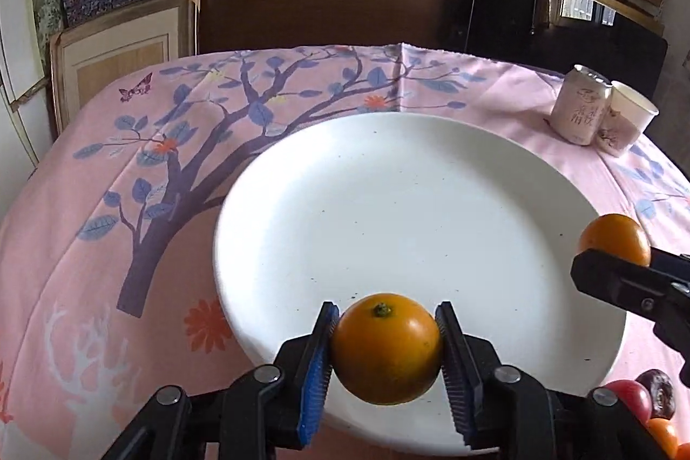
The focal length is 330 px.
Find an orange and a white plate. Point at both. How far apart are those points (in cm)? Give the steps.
Orange: at (385, 344), depth: about 8.9 cm
White plate: at (433, 210), depth: about 23.7 cm
Offset in the image plane: about 5.8 cm
Depth offset = 23.7 - 8.9 = 14.8 cm
Straight-line distance = sqrt(offset in the image plane^2 + depth offset^2) = sqrt(5.8^2 + 14.8^2) = 15.9 cm
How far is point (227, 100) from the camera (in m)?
0.322
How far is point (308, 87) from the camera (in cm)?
35.6
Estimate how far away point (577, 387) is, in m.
0.130
